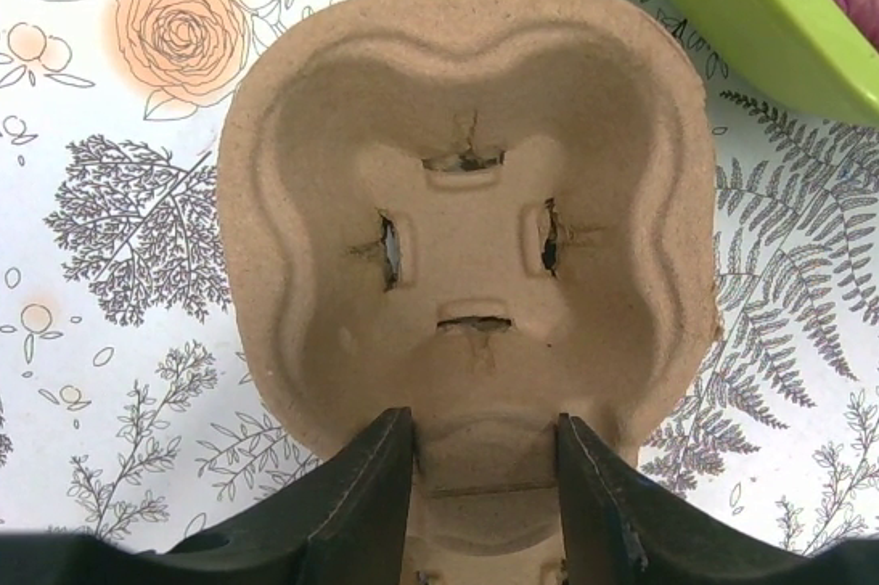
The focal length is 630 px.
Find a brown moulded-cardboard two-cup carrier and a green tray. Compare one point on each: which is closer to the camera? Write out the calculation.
Brown moulded-cardboard two-cup carrier: pixel (465, 175), depth ≈ 17.1 cm
Green tray: pixel (762, 12), depth ≈ 13.2 cm
Compare the depths: 13.2 < 17.1
Closer to the camera: green tray
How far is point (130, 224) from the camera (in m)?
0.194
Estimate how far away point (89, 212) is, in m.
0.192
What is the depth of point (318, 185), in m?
0.145
